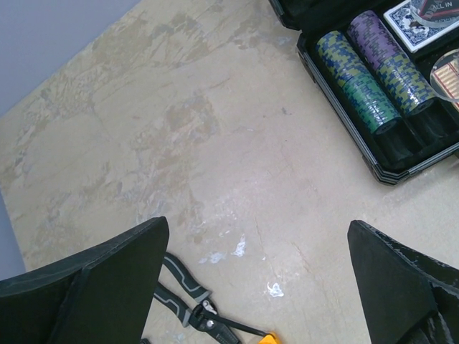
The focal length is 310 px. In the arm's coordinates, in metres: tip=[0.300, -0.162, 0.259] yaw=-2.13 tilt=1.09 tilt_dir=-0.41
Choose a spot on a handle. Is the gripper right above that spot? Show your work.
Handle: at (196, 290)
Going straight down, the gripper lands at: (320, 238)
Gap right in the picture ≈ -0.162 m
Gap up in the picture ≈ -0.066 m
Picture right, in the arm's axes = (cos(yaw), sin(yaw)) = (cos(-2.13), sin(-2.13)) = (-0.531, -0.848)
Picture up, in the arm's axes = (-sin(yaw), cos(yaw)) = (0.848, -0.531)
Move = gap right · picture right + gap up · picture up = -0.162 · (-0.531, -0.848) + (-0.066) · (0.848, -0.531) = (0.030, 0.172) m
Target = tip + move = (0.300, -0.162) + (0.030, 0.172) = (0.330, 0.010) m
Distance to move = √(0.030² + 0.172²) = 0.175 m
Lined up (within 0.02 m)? 0.175 ≥ 0.02, so no
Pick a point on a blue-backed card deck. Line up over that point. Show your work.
Blue-backed card deck: at (417, 35)
Going straight down, the gripper lands at: (320, 238)
Gap right in the picture ≈ 0.129 m
Gap up in the picture ≈ 0.239 m
Picture right, in the arm's axes = (cos(yaw), sin(yaw)) = (cos(-2.13), sin(-2.13)) = (-0.531, -0.848)
Picture up, in the arm's axes = (-sin(yaw), cos(yaw)) = (0.848, -0.531)
Move = gap right · picture right + gap up · picture up = 0.129 · (-0.531, -0.848) + 0.239 · (0.848, -0.531) = (0.134, -0.236) m
Target = tip + move = (0.300, -0.162) + (0.134, -0.236) = (0.434, -0.398) m
Distance to move = √(0.134² + (-0.236)²) = 0.271 m
Lined up before moving (within 0.02 m)? 0.271 ≥ 0.02, so no
